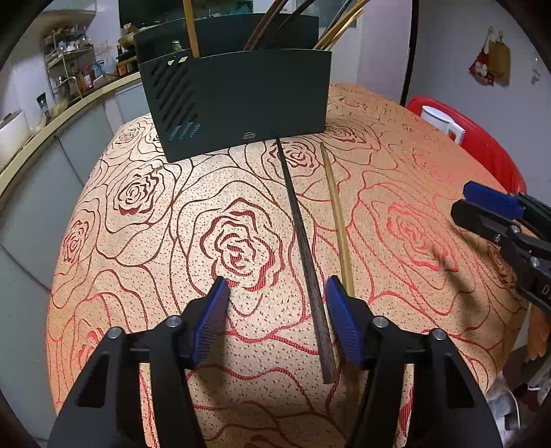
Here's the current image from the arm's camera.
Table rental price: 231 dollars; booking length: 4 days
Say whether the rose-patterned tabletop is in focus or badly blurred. In focus
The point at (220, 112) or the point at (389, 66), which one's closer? point at (220, 112)
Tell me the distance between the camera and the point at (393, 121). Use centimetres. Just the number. 30.9
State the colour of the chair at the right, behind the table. Red
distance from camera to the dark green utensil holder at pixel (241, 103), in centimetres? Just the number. 20.0
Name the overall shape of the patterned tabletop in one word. Round
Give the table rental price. 231 dollars
